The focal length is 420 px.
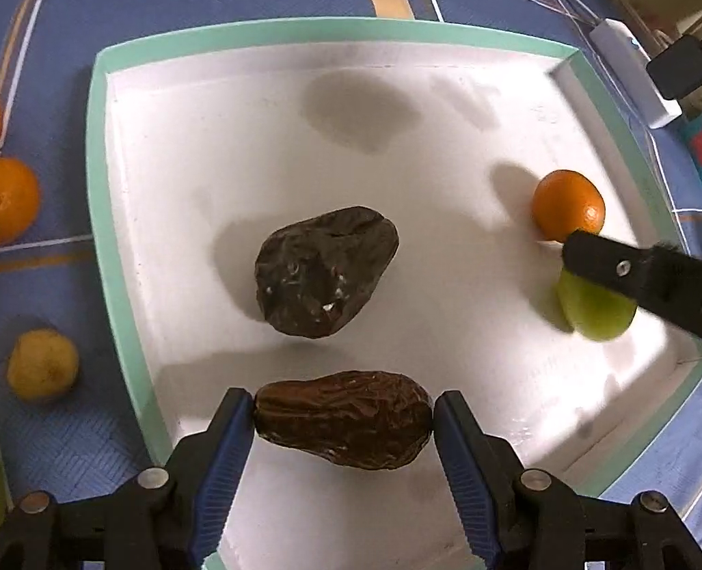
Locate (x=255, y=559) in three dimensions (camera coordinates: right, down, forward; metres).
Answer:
(-0.032, 0.094, 0.119)

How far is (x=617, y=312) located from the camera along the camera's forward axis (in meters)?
0.159

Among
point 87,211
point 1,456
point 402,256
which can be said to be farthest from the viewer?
point 402,256

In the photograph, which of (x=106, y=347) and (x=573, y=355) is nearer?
(x=106, y=347)

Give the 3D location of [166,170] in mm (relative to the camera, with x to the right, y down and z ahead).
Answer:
(-71, -44, 146)

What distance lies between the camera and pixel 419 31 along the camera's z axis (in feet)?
0.599

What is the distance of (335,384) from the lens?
4.54 inches

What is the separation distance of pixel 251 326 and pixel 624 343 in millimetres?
201

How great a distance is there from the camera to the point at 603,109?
0.230 meters

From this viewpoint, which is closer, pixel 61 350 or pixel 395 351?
pixel 61 350

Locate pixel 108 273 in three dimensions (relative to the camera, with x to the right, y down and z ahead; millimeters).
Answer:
(-70, -4, 107)

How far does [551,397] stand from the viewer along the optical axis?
0.174m

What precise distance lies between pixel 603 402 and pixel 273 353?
0.170 meters

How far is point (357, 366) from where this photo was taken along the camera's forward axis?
150 mm

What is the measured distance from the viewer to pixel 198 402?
0.129 meters

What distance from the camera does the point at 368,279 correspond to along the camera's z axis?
5.18 inches

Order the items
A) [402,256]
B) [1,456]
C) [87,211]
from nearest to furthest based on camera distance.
[1,456] < [87,211] < [402,256]

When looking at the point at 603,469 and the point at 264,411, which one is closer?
the point at 264,411

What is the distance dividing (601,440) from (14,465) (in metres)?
0.260

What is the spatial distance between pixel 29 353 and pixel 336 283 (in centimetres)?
9.9

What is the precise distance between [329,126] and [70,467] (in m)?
0.170

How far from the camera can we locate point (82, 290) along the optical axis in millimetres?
127

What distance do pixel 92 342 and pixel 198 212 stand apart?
61 mm
